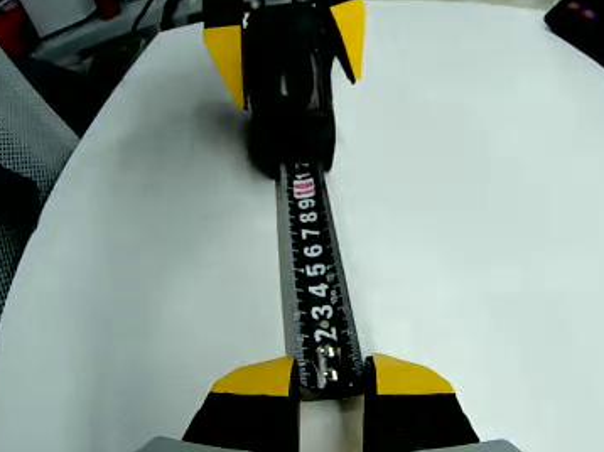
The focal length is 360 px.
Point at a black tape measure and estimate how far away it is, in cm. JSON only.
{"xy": [323, 334], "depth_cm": 12.4}
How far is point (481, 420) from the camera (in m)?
0.103
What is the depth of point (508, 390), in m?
0.110
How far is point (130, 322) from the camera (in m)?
0.137
